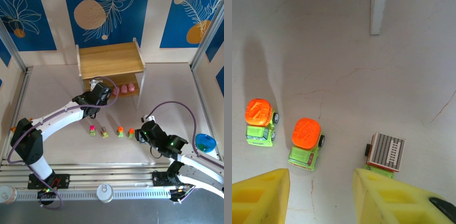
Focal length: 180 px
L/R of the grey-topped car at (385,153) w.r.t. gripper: Right.
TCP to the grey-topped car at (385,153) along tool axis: 5.7 centimetres.
